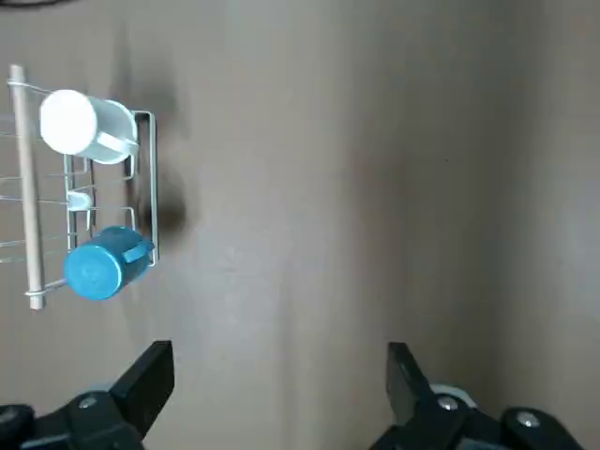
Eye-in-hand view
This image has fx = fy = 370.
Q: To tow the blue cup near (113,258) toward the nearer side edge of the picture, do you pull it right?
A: no
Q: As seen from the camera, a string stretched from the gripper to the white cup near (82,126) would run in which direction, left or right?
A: left
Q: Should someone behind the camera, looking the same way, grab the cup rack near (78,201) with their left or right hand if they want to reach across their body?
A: right
